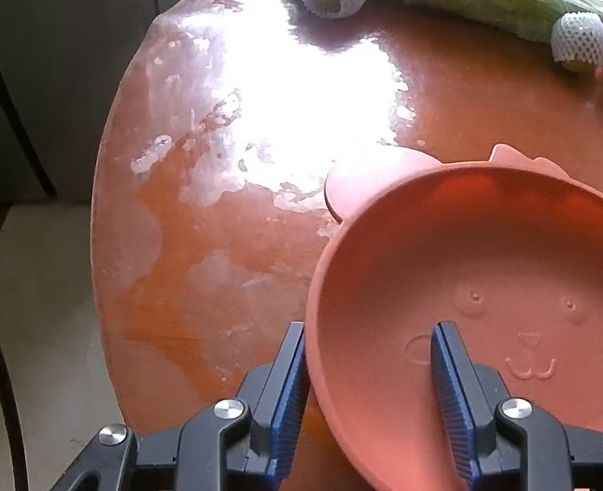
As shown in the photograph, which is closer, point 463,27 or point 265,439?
point 265,439

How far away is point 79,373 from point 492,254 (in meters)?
1.03

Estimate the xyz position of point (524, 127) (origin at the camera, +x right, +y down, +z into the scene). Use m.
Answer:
(0.161, -0.087, 0.249)

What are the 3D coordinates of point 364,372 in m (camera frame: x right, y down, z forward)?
(0.018, 0.038, 0.112)

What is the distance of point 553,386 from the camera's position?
0.11 metres

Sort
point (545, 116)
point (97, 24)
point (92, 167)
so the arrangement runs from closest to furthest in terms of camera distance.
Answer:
point (545, 116), point (97, 24), point (92, 167)

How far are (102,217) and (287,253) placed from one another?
0.10 meters

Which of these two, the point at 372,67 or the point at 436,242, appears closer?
the point at 436,242

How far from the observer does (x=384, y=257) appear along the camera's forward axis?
12.9 centimetres

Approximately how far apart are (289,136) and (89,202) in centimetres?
114.2

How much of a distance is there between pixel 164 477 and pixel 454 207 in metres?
0.12

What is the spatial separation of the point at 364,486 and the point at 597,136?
1.021ft

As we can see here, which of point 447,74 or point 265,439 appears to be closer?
point 265,439

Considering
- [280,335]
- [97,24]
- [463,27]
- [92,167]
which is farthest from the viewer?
[92,167]

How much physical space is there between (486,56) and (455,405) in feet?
1.11

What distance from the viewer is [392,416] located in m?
0.11

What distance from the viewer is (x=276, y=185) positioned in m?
0.21

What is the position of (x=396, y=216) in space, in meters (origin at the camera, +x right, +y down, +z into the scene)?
(0.031, -0.010, 0.128)

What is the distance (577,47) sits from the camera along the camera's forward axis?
0.28m

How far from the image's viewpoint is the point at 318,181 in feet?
0.69

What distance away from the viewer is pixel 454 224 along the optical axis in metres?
0.14

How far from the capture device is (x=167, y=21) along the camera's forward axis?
320mm

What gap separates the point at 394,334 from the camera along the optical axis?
0.12 meters
